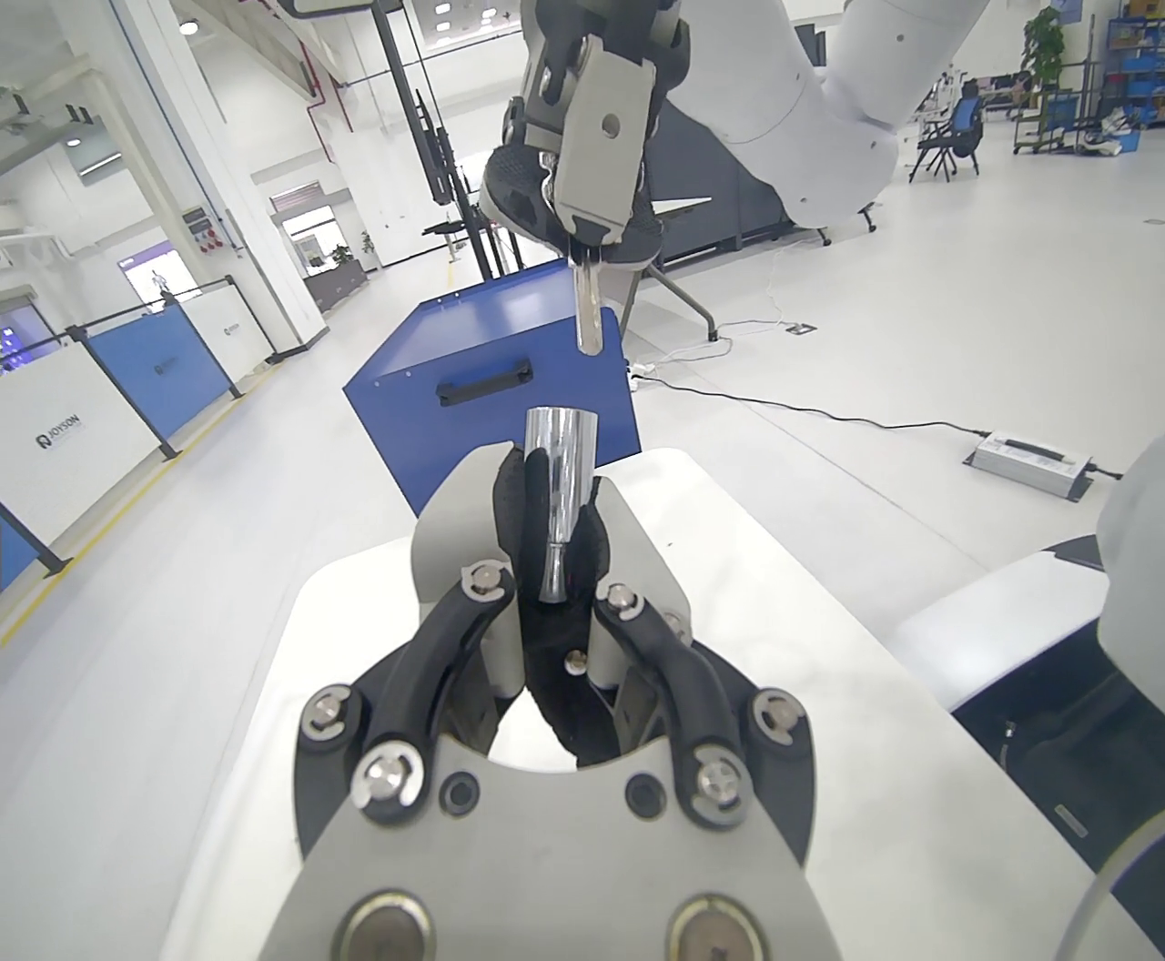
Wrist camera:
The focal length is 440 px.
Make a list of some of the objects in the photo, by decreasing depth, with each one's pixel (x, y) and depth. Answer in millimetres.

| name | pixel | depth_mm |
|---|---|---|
| white barrier panel | [221, 318] | 4784 |
| black office chair | [962, 135] | 3794 |
| blue barrier panel | [158, 359] | 3719 |
| blue metal box | [462, 373] | 627 |

